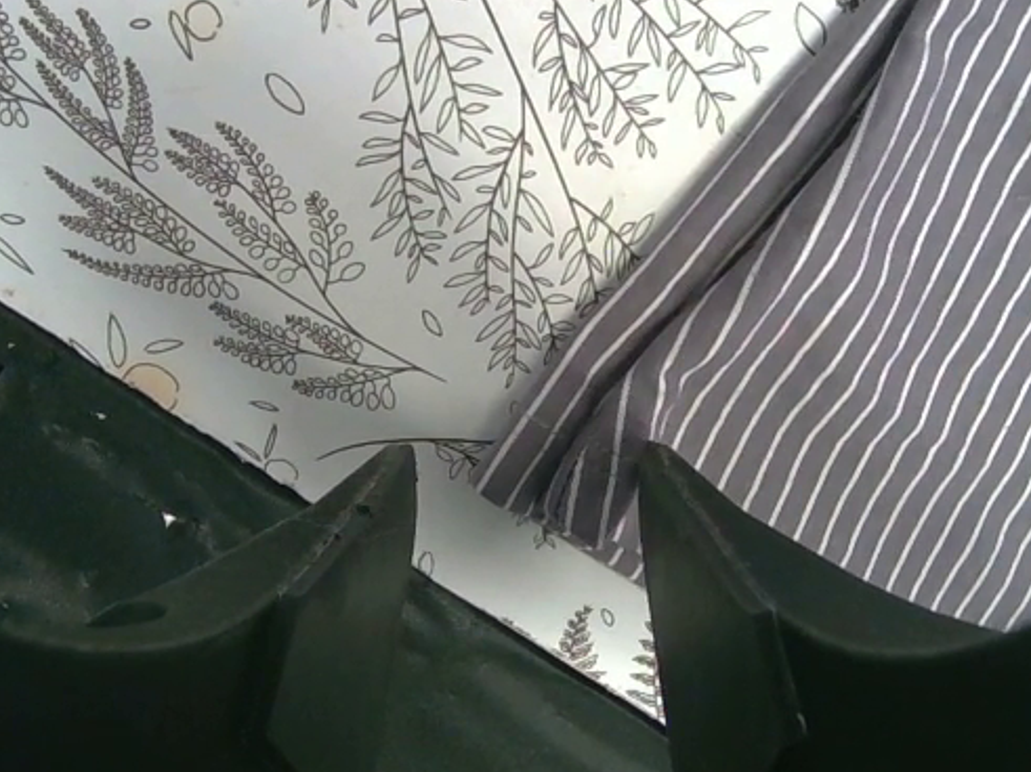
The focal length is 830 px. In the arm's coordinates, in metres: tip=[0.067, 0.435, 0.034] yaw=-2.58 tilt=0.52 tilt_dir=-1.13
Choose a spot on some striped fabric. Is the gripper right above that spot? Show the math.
Striped fabric: at (914, 328)
Spot straight below the gripper: (522, 435)
Gap right in the image ≈ 0.079 m
Gap up in the image ≈ 0.018 m
Image right, in the arm's axes = (cos(yaw), sin(yaw)) = (cos(-2.58), sin(-2.58)) = (-0.846, -0.533)
Image up, in the arm's axes = (-sin(yaw), cos(yaw)) = (0.533, -0.846)
Move = gap right × image right + gap up × image up = 0.079 × (-0.846, -0.533) + 0.018 × (0.533, -0.846) = (-0.057, -0.057) m
New position = tip + move = (0.067, 0.435) + (-0.057, -0.057) = (0.010, 0.378) m
Length of the move = √((-0.057)² + (-0.057)²) = 0.081 m
Lined up (within 0.02 m)? 0.081 ≥ 0.02, so no
